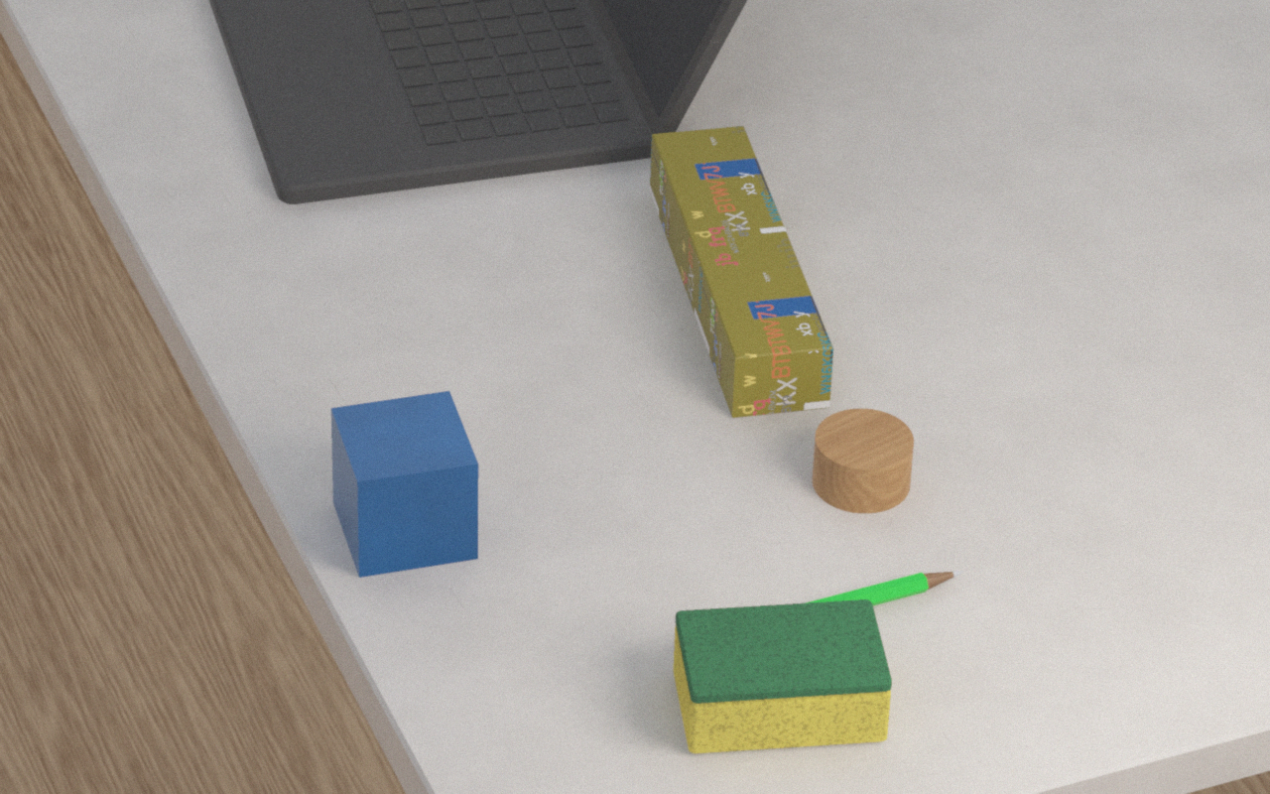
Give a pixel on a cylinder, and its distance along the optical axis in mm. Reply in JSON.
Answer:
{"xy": [862, 461], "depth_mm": 2012}

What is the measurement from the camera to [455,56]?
2.310m

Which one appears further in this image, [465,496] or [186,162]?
[186,162]

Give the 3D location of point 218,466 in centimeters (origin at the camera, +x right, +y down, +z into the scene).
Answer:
(-34.1, 5.7, 345.5)

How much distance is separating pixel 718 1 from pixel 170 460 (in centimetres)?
133.6

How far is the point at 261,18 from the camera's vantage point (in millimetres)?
2337

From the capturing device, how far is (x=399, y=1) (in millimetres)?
2354

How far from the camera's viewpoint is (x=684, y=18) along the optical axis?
7.387 ft

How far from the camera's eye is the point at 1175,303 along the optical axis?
2167 millimetres

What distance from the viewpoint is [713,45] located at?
2223mm

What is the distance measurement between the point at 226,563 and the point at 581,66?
113.6cm

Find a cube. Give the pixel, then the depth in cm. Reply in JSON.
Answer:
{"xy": [405, 483], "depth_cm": 195.0}

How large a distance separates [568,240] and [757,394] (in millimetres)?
175

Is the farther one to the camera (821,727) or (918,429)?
(918,429)

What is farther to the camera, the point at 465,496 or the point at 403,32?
the point at 403,32

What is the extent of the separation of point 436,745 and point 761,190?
0.417 m

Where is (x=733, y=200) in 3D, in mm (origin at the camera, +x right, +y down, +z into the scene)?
(51, -100, 2163)

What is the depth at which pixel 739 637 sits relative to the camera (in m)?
1.893

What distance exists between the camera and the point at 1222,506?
2035 mm
